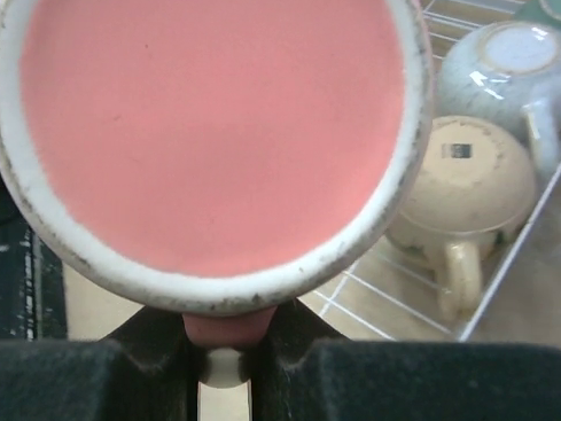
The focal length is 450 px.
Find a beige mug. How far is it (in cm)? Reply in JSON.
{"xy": [469, 202], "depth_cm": 26.1}
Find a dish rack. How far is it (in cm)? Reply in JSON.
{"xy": [380, 282], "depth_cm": 38.4}
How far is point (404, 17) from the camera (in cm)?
5.9
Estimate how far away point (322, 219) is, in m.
0.06
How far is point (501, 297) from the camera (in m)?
0.36
